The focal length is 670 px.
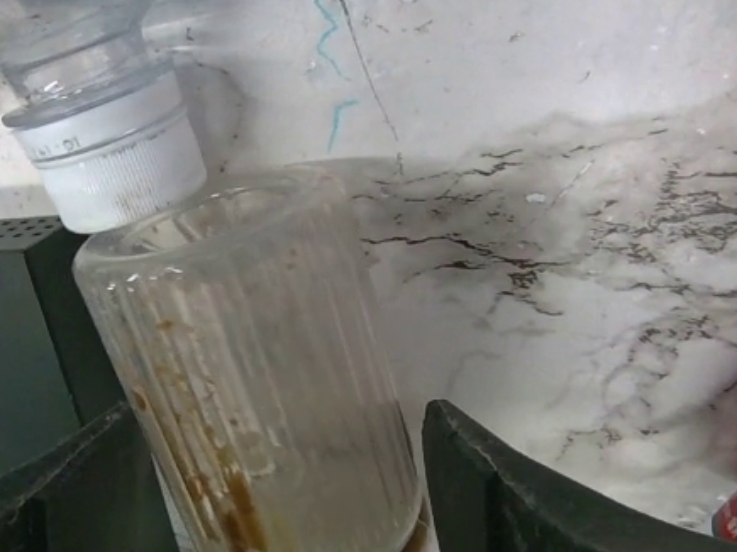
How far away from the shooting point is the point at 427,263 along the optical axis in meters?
0.149

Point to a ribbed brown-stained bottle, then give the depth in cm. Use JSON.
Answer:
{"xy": [254, 358], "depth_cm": 11.1}

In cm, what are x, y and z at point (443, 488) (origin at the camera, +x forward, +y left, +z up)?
(12.6, -1.4, -4.1)

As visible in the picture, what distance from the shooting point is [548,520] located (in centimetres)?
7.9

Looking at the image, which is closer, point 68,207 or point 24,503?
point 24,503

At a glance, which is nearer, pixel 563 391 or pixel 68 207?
pixel 68 207

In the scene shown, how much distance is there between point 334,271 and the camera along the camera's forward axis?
117 mm

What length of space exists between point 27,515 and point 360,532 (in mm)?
65

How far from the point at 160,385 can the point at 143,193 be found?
34 millimetres

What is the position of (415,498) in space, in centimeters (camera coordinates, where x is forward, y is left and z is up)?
(14.0, -1.0, -4.8)

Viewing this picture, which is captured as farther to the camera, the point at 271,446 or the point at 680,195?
the point at 680,195

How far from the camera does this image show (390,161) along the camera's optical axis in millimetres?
142

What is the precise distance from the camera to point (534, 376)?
6.19 inches

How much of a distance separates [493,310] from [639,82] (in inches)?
2.11

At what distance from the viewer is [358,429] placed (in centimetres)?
12.4

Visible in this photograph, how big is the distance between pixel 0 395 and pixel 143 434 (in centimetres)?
4.3

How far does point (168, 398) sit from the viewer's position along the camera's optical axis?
4.46 inches

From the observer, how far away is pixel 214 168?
0.482 feet
